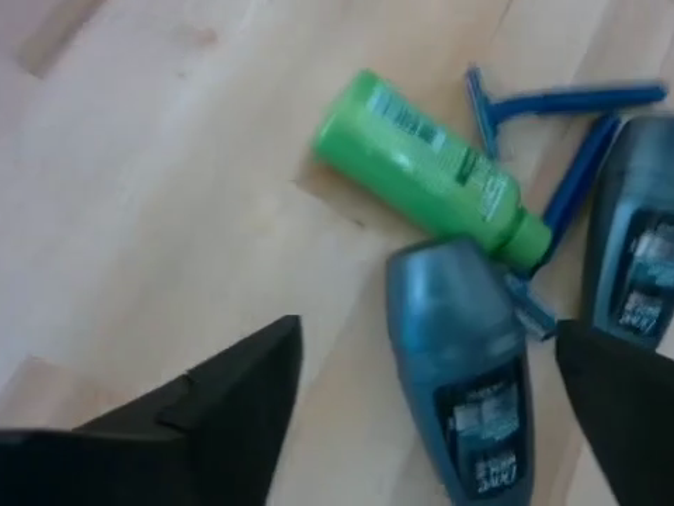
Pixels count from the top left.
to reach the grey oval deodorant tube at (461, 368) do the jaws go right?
Yep
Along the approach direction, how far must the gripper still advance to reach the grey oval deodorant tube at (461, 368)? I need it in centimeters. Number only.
2.9
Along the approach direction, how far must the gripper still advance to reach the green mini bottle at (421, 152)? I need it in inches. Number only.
2.7
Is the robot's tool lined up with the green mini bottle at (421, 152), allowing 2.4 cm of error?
Nope
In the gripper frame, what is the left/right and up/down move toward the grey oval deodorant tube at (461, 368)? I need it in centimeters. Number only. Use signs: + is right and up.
(1.3, -2.8)
